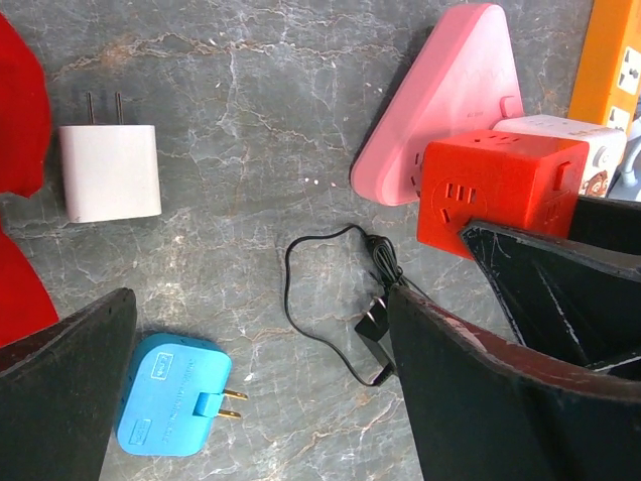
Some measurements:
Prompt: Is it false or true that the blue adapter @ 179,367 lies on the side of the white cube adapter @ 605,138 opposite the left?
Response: false

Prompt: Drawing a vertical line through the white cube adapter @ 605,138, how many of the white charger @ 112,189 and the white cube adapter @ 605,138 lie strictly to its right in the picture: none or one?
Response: none

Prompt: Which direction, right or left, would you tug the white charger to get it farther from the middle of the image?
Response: left

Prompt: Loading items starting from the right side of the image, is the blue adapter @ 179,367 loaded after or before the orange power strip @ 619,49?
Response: after

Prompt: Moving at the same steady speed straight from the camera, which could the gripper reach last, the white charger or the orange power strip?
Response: the orange power strip

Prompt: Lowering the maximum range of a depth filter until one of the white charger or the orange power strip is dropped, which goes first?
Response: the orange power strip

